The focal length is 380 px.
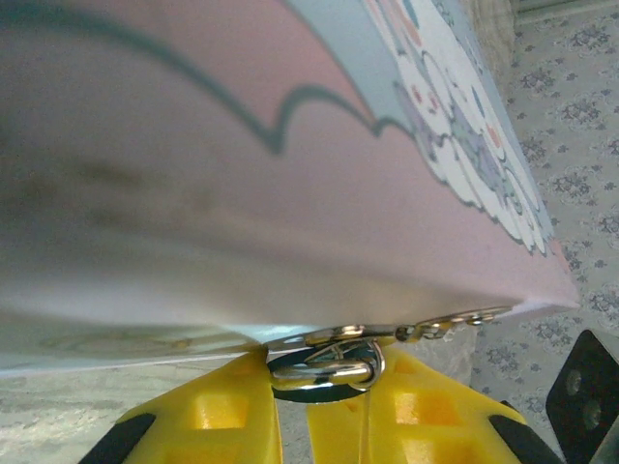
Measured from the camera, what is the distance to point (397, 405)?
0.224 feet

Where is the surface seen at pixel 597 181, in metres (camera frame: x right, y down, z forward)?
(0.427, -0.078, 0.566)

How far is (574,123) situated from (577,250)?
0.201 meters

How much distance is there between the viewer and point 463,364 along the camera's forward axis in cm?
53.7

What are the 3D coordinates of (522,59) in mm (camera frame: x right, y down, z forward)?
(356, -296, 641)

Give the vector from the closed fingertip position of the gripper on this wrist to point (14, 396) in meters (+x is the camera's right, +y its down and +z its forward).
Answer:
(-0.090, 0.013, 0.018)

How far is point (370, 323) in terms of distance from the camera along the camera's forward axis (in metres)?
0.077

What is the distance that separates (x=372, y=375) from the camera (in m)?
0.076

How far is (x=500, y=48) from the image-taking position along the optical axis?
51.8cm

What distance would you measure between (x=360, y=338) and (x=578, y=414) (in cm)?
11.4

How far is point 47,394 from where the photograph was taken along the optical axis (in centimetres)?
11.8

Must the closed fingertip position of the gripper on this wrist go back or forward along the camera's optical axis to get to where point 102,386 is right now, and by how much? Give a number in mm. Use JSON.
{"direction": "forward", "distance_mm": 38}

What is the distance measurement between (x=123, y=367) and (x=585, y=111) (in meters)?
0.704

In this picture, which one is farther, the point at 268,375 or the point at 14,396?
the point at 14,396

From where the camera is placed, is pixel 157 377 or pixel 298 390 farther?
pixel 157 377

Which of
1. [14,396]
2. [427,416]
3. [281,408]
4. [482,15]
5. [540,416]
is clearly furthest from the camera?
[540,416]

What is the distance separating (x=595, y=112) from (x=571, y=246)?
0.682 ft

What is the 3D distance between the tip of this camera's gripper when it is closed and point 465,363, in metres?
0.527

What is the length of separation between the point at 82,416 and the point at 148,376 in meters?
0.024

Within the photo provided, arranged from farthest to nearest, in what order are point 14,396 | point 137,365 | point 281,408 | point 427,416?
point 281,408 > point 137,365 > point 14,396 > point 427,416

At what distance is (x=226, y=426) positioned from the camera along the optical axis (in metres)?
0.059

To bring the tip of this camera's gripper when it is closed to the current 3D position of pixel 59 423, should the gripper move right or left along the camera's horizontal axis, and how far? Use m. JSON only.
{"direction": "left", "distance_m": 0.084}

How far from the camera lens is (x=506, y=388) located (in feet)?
1.999

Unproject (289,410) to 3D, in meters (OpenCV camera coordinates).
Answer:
(-0.014, 0.103, 0.219)

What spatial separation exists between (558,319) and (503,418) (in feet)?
2.071

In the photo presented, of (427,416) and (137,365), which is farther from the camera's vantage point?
(137,365)

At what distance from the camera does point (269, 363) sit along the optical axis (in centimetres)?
8.1
